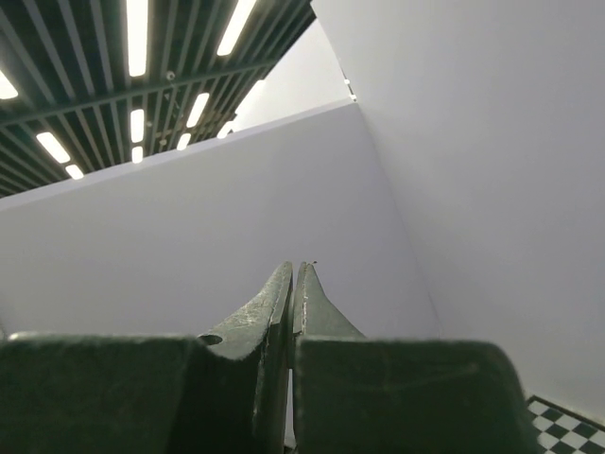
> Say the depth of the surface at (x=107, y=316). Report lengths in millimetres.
The camera is 831 millimetres from the surface at (x=107, y=316).
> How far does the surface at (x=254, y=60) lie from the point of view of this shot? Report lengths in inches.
About 164.0 inches from the camera.
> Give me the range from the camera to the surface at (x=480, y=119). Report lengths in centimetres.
The surface at (x=480, y=119) sits about 80.7 centimetres away.
